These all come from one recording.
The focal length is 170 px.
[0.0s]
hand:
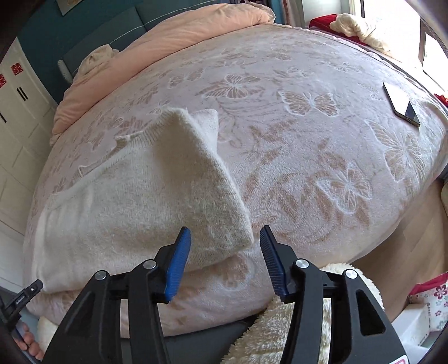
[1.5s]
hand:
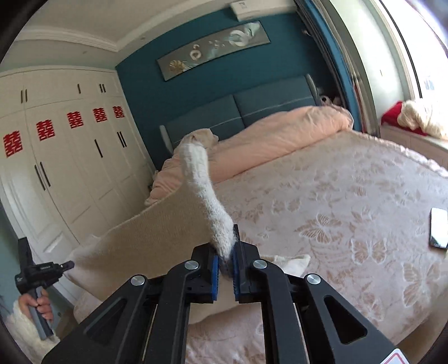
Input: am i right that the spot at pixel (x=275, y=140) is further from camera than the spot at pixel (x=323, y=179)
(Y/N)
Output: Y
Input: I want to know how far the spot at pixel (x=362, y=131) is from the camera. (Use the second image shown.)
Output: about 144.7cm
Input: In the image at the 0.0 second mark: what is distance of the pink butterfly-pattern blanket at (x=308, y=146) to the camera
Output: about 20.5cm
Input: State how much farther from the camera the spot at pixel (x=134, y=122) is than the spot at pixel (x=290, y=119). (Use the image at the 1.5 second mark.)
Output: about 80.9cm
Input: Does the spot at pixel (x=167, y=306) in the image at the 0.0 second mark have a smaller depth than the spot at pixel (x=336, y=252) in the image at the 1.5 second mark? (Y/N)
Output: Y
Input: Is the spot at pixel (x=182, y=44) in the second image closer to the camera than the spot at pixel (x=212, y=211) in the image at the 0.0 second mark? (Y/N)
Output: N
